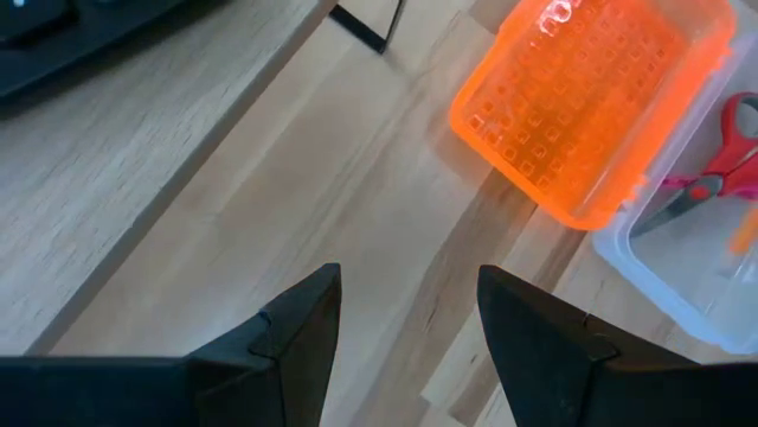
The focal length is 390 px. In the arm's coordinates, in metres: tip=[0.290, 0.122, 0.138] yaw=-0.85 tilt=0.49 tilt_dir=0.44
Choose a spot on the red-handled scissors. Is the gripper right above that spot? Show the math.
Red-handled scissors: at (727, 178)
Spot straight below the gripper: (364, 273)
Gap right in the picture ≈ 0.275 m
Gap up in the picture ≈ 0.070 m
Picture right, in the arm's axes = (cos(yaw), sin(yaw)) = (cos(-0.85), sin(-0.85)) = (0.660, -0.751)
Picture up, in the arm's axes = (-sin(yaw), cos(yaw)) = (0.751, 0.660)
Move = gap right * picture right + gap up * picture up = 0.275 * (0.660, -0.751) + 0.070 * (0.751, 0.660) = (0.234, -0.160) m
Target = tip + move = (0.290, 0.122) + (0.234, -0.160) = (0.524, -0.038) m
Length of the move = sqrt(0.234^2 + (-0.160)^2) = 0.283 m
Lined up (within 0.02 m)? 0.283 >= 0.02, so no
